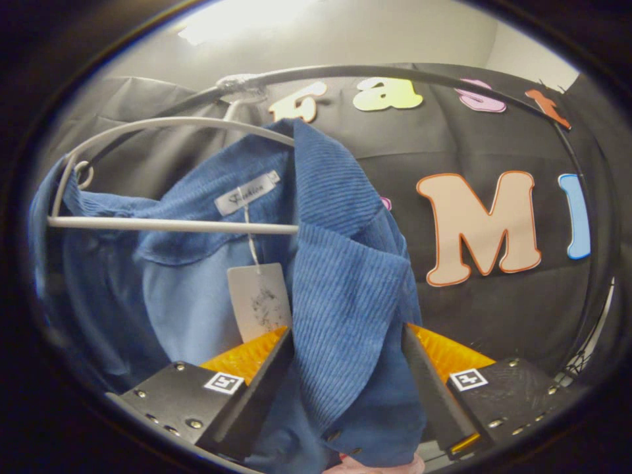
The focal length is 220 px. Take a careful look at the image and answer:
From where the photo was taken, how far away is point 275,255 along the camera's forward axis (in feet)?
0.522

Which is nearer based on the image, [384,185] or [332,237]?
[332,237]

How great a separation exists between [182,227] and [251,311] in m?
0.076

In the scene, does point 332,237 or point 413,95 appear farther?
point 413,95

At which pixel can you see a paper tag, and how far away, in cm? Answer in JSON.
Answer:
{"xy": [258, 301], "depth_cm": 13.7}

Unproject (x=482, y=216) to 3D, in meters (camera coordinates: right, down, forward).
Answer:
(0.386, -0.058, 0.379)

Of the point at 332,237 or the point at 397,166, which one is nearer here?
the point at 332,237

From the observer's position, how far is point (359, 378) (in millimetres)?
97

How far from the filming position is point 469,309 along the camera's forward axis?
0.381 m

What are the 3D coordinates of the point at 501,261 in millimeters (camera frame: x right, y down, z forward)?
(446, 64, 358)

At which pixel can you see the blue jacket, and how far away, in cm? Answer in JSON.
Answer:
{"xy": [345, 309], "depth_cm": 11.4}

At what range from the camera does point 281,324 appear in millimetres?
142

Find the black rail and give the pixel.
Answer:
(397, 71)

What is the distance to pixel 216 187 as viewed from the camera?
152mm

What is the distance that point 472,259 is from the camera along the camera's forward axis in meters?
0.393

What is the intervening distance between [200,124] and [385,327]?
0.212 metres

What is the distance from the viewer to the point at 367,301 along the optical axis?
0.114m

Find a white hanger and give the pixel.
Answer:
(174, 224)

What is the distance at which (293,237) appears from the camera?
6.35 inches

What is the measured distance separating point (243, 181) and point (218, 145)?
669 millimetres

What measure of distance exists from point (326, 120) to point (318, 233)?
0.650 metres
